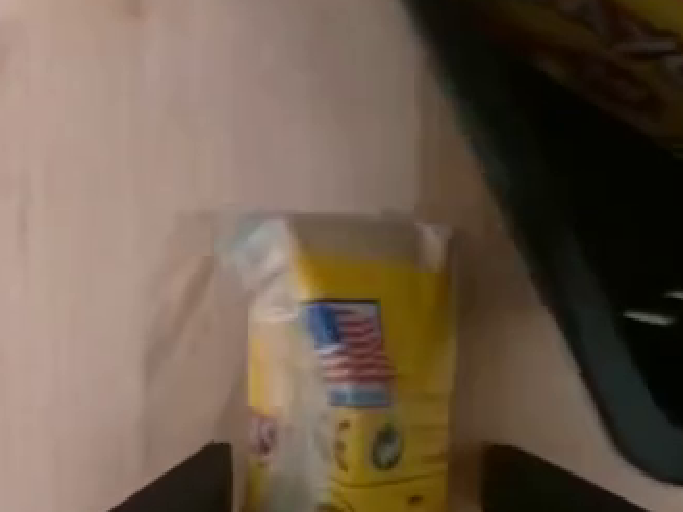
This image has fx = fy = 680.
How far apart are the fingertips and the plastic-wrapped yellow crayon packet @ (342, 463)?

About 2.4 centimeters.

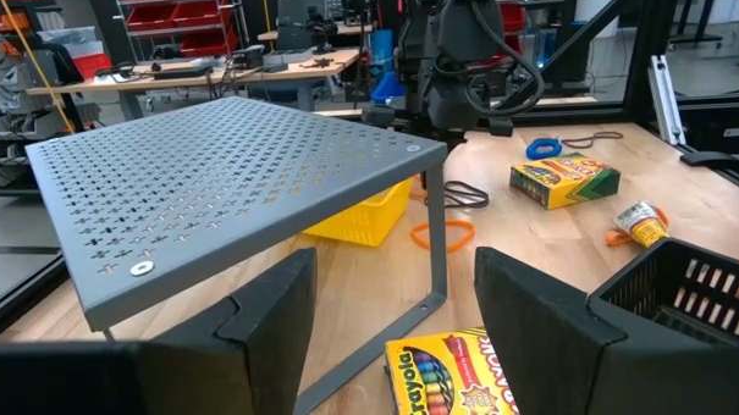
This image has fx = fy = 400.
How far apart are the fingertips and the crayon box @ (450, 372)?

About 16.3 centimeters.

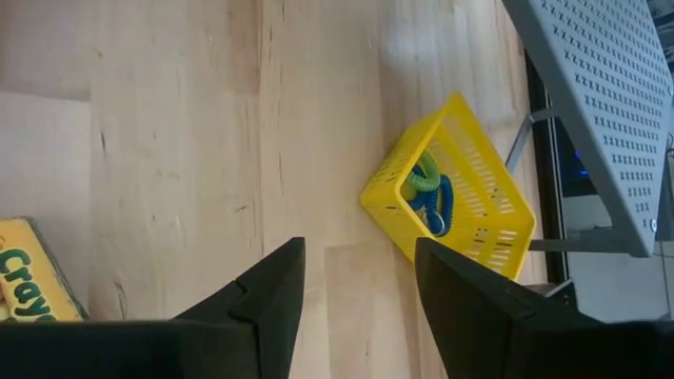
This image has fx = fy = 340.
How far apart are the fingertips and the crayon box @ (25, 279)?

About 13.6 centimeters.

